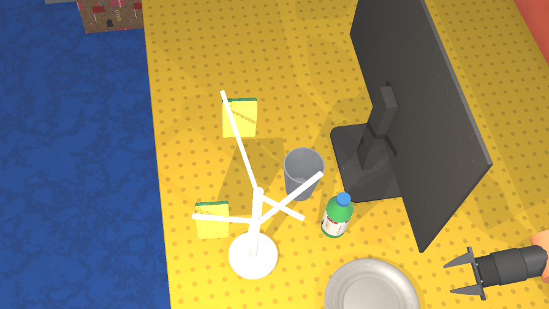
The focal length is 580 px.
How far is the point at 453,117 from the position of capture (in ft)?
3.178

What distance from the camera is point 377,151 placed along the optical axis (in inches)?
53.76

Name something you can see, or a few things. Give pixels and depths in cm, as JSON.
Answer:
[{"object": "sponge", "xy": [210, 225], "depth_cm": 114.4}, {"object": "monitor", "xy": [409, 120], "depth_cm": 115.9}, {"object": "cup", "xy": [302, 170], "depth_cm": 134.1}]

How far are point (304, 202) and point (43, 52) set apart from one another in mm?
1490

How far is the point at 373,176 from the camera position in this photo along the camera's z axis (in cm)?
143.0

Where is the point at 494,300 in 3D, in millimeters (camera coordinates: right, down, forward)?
(496, 330, 1297)

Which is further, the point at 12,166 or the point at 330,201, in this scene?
the point at 12,166

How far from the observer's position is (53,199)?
6.621 feet

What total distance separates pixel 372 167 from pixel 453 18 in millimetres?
607

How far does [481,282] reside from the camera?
1138 millimetres

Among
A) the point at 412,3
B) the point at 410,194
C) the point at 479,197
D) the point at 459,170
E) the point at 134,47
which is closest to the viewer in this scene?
the point at 459,170

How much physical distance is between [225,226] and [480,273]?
515 mm

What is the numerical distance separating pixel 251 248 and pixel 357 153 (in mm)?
390

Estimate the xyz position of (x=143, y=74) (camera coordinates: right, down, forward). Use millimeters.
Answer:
(-530, -323, 2320)

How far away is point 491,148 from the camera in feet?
4.941

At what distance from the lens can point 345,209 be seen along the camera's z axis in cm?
124.7

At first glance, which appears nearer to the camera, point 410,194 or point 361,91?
point 410,194

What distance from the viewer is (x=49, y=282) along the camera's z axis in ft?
6.130
